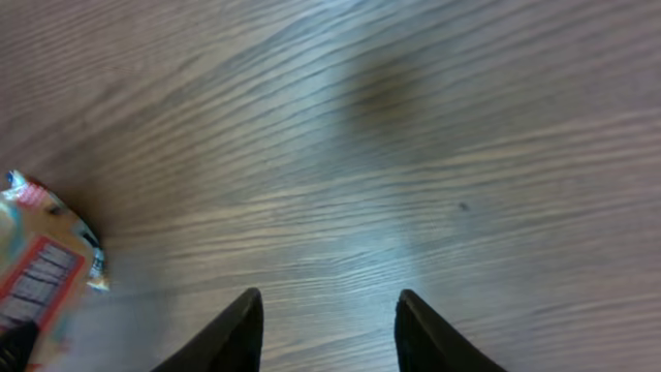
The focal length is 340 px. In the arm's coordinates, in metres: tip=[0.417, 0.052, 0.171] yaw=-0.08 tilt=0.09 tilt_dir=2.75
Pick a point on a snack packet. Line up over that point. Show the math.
Snack packet: at (52, 253)
Spot straight below the gripper: (349, 140)
Error right in the picture ≈ -0.231 m
Error up in the picture ≈ -0.084 m
Picture right, in the arm's axes = (cos(yaw), sin(yaw)) = (cos(-0.08), sin(-0.08)) = (0.997, -0.080)
Picture up, in the arm's axes = (-sin(yaw), cos(yaw)) = (0.080, 0.997)
Move = error right · picture right + error up · picture up = -0.231 · (0.997, -0.080) + (-0.084) · (0.080, 0.997) = (-0.237, -0.065) m
New position = tip + move = (0.417, 0.052) + (-0.237, -0.065) = (0.180, -0.013) m
Distance to move = √((-0.237)² + (-0.065)²) = 0.246 m
Lined up to begin with (within 0.02 m)? 0.246 ≥ 0.02, so no
